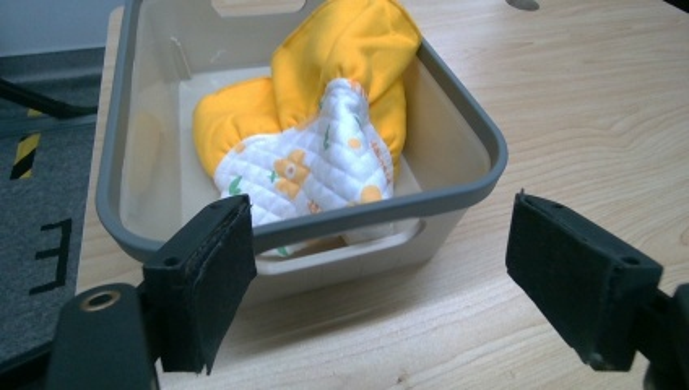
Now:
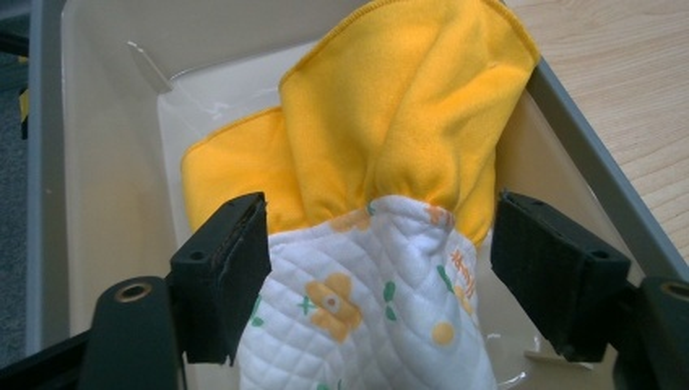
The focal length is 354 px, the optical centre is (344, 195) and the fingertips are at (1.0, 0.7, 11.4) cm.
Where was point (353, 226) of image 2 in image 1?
[309, 124]
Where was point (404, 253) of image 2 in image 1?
[336, 106]
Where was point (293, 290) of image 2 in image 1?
[265, 168]
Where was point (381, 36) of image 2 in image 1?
[333, 14]
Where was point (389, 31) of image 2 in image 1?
[337, 11]
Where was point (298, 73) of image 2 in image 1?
[284, 49]
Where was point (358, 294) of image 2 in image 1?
[309, 160]
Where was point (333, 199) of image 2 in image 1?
[299, 113]
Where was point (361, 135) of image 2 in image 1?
[317, 59]
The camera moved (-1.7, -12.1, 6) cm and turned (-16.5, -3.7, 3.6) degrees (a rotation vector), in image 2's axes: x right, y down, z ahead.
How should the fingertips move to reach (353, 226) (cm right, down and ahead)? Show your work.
Same point in image 1: (309, 124)
Lens distortion: small
Without the rotation = (309, 124) rotated by (16.5, 3.7, -3.6) degrees = (321, 11)
Parallax in y = 11 - 226 = -215 px
Pixels from centre = 11 - 195 = -184 px
Depth = (focal length × move down - pixels from centre × move ahead) / parallax = (354 × (-12.1) - (-184) × 6) / (-215) = (-4283.4 - (-1104)) / (-215) = -3179.4 / (-215) = 14.8 cm
Right of the camera = (x - centre x) × depth / focal length = (353 - 344) × 14.8 / 354 = 0.4 cm
Down from the camera = (y - centre y) × depth / focal length = (226 - 195) × 14.8 / 354 = 1.3 cm
Offset = (right, down, depth) - fingertips = (0.4, 1.3, 14.8) - (1.0, 0.7, 11.4) = (-0.6, 0.6, 3.4) cm
Would closing now pinch that exact spot? no
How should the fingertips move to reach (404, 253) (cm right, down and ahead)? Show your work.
Same point in image 1: (336, 106)
Lens distortion: small
Without the rotation = (336, 106) rotated by (16.5, 3.7, -3.6) degrees = (350, -14)
Parallax in y = -14 - 253 = -267 px
Pixels from centre = -14 - 195 = -209 px
Depth = (focal length × move down - pixels from centre × move ahead) / parallax = (354 × (-12.1) - (-209) × 6) / (-267) = (-4283.4 - (-1254)) / (-267) = -3029.4 / (-267) = 11.3 cm
Right of the camera = (x - centre x) × depth / focal length = (404 - 344) × 11.3 / 354 = 1.9 cm
Down from the camera = (y - centre y) × depth / focal length = (253 - 195) × 11.3 / 354 = 1.9 cm
Offset = (right, down, depth) - fingertips = (1.9, 1.9, 11.3) - (1.0, 0.7, 11.4) = (0.9, 1.2, -0.1) cm
Would closing now pinch that exact spot? maybe
